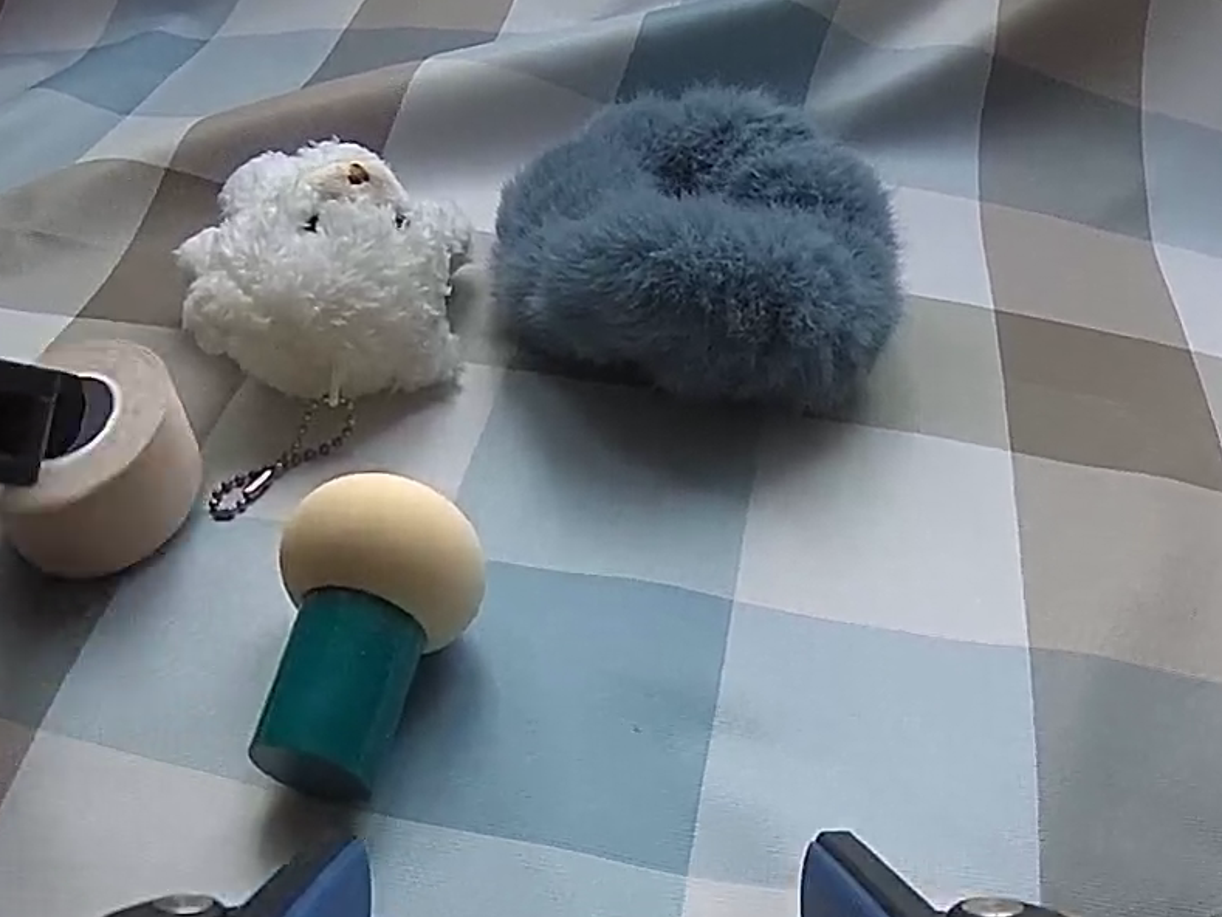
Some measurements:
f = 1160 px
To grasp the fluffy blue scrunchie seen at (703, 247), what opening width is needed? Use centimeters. 9.8 cm
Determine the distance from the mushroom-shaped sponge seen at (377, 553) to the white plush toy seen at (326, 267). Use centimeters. 8.2 cm
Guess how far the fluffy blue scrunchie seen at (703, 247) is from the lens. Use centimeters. 23.5 cm
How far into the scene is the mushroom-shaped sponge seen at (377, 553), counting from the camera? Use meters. 0.194 m
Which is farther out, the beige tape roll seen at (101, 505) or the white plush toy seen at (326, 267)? The white plush toy
